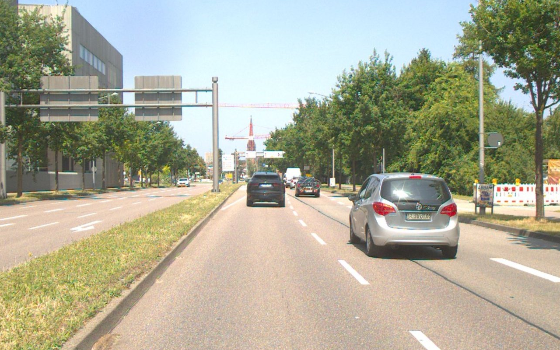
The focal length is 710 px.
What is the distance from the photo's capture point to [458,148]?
62136 millimetres

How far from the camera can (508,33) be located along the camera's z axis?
22752mm

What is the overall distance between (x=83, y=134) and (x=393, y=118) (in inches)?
1094

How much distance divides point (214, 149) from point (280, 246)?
34.4 meters

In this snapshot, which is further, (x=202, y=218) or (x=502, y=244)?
(x=202, y=218)

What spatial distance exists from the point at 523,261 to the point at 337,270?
12.6 feet

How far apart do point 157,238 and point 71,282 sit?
5.95 meters

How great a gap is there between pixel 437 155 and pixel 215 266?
174 ft

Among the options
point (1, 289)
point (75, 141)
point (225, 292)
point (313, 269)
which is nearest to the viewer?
point (1, 289)

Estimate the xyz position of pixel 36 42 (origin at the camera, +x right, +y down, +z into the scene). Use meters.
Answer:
(-17.10, -8.90, 49.30)

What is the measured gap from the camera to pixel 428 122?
6391cm

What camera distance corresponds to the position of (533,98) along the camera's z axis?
73.9 ft

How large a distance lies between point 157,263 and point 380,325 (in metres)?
4.35

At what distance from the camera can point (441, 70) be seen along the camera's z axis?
69303 mm

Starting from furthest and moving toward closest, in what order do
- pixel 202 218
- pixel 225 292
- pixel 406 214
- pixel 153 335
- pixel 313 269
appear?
pixel 202 218 > pixel 406 214 > pixel 313 269 > pixel 225 292 > pixel 153 335

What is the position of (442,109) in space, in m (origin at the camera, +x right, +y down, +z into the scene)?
(14.20, -5.43, 61.97)

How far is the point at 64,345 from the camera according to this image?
5412mm

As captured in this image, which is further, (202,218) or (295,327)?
(202,218)

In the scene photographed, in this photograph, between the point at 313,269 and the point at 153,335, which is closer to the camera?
the point at 153,335

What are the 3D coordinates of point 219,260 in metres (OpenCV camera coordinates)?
(-1.06, 1.44, 12.41)

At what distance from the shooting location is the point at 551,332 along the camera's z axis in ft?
23.2

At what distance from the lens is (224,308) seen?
26.4 ft

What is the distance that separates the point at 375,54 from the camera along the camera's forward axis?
168 feet
